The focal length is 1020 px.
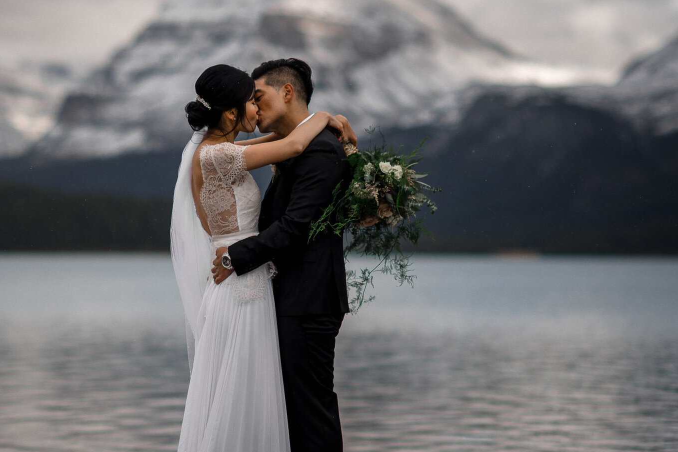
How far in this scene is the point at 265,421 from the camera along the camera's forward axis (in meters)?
8.00

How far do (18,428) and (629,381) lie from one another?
1823 centimetres

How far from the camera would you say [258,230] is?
27.2 ft

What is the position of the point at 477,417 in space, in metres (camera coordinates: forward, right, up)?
(21.97, 2.92, -4.05)

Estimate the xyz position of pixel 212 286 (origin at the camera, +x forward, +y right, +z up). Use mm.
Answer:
(8187, -1023, -486)

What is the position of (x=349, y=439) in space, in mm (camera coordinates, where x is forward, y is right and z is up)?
(18961, 189, -3940)

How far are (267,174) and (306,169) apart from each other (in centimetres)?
5765

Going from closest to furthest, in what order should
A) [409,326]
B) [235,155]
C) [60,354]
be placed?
[235,155] < [60,354] < [409,326]

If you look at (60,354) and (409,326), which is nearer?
(60,354)

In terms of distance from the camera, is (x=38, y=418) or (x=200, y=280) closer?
(x=200, y=280)

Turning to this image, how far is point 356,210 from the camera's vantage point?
8.04m

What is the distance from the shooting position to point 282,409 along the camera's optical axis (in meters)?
8.09

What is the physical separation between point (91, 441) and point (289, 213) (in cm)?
1127

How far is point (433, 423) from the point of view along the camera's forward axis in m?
20.9

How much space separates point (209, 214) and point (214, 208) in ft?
0.25

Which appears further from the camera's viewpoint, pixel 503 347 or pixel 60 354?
pixel 503 347

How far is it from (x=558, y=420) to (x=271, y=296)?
15.0 metres

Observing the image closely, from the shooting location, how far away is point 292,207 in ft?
25.8

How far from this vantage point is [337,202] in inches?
318

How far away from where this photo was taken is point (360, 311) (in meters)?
60.3

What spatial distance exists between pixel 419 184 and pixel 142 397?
1644cm

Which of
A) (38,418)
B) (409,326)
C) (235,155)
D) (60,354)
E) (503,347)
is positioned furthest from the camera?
(409,326)

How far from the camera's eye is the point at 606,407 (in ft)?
79.3
